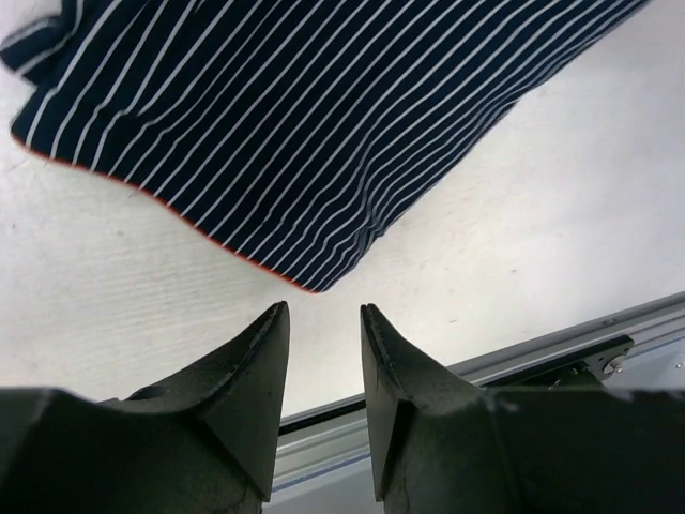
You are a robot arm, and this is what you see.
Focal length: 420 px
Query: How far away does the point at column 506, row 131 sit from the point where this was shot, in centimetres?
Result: 22.6cm
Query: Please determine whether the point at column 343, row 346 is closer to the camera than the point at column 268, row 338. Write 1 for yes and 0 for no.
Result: 0
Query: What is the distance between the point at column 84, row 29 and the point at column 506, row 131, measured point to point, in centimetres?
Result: 19.6cm
